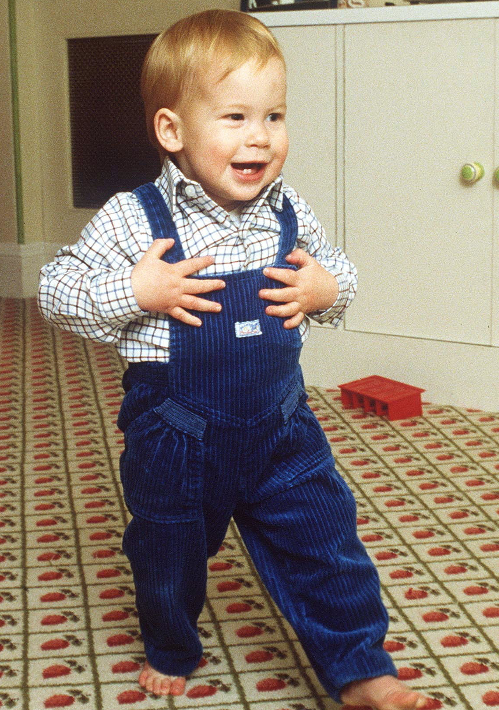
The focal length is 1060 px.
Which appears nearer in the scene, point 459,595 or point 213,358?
point 213,358

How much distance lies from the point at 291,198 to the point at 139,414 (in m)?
0.31

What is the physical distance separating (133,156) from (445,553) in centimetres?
225

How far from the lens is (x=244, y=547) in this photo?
1744mm

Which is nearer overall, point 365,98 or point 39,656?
point 39,656

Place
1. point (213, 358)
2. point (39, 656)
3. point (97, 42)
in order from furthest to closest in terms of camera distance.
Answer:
point (97, 42)
point (39, 656)
point (213, 358)

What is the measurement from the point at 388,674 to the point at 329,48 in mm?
1631

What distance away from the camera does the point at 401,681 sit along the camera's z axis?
1302 millimetres

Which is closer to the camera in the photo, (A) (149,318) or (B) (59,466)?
(A) (149,318)

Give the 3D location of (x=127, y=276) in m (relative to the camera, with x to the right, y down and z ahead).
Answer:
(-0.13, -0.08, 1.08)

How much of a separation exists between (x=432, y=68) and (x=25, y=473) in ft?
4.02

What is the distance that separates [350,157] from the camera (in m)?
2.46

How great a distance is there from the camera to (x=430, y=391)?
8.10 feet

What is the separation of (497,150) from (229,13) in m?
1.29

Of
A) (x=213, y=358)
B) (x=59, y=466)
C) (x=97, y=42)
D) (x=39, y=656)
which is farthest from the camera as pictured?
(x=97, y=42)

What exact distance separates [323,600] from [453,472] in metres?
0.88

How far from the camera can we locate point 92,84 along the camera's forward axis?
142 inches

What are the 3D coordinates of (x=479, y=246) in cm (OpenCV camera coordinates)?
(51, -24, 234)

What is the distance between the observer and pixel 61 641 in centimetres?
142

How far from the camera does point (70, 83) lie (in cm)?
367

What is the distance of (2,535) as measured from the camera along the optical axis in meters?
1.76

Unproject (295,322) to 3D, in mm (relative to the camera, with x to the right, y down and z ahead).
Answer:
(49, -35, 1148)

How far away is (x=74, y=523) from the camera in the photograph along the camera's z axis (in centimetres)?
181
